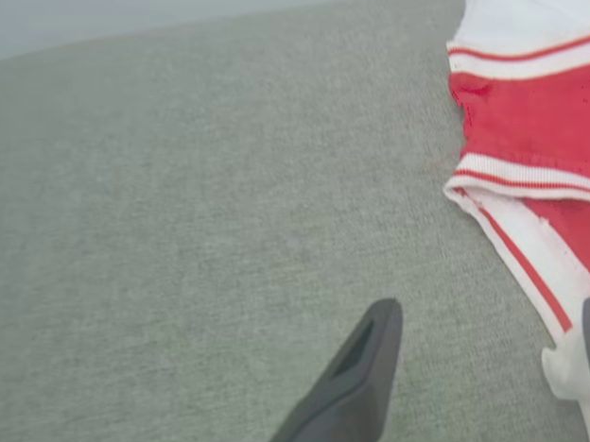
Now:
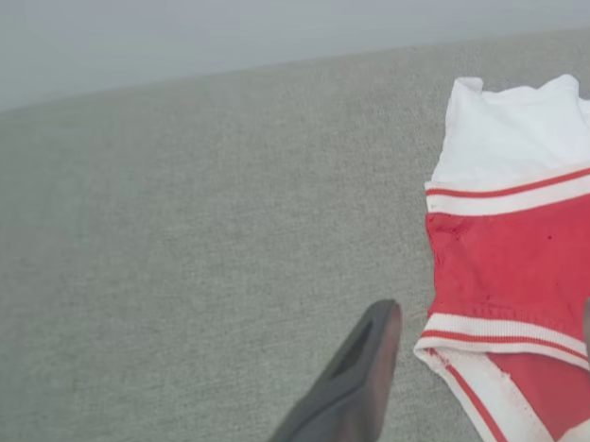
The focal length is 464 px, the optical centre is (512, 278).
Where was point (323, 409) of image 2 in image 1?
on the gripper
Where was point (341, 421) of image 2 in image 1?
on the gripper
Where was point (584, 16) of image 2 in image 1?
out of view
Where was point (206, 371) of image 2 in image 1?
out of view
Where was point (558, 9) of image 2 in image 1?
out of view
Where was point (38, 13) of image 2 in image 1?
out of view
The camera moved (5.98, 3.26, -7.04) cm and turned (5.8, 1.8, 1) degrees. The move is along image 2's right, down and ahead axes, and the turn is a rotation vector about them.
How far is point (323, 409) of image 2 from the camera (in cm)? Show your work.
Match in image 1: it moves with the camera, so can't triangulate
Depth by eye ≈ 7.4 cm
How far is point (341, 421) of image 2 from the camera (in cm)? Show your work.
Match in image 1: it moves with the camera, so can't triangulate
Depth by eye ≈ 7.4 cm
